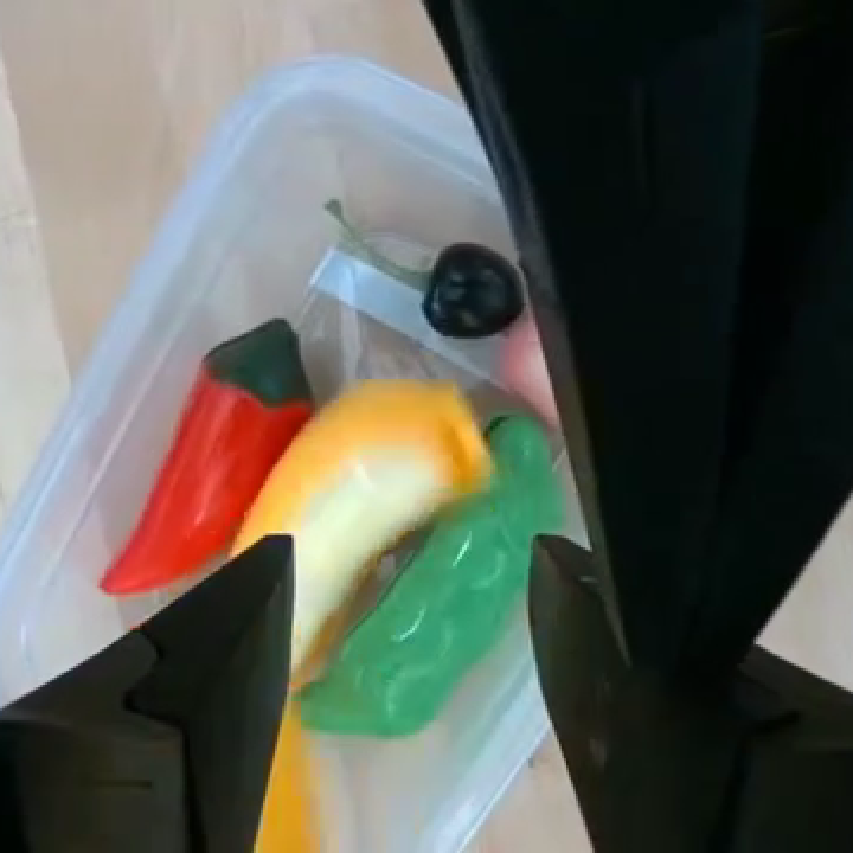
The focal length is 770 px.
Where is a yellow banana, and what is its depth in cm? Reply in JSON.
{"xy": [363, 484], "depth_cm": 16.6}
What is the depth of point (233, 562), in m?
0.093
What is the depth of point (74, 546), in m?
0.227
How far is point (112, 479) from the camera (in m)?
0.225
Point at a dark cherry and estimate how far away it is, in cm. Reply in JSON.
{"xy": [475, 292], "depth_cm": 18.1}
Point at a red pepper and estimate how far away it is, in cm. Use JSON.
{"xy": [202, 477], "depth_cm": 18.8}
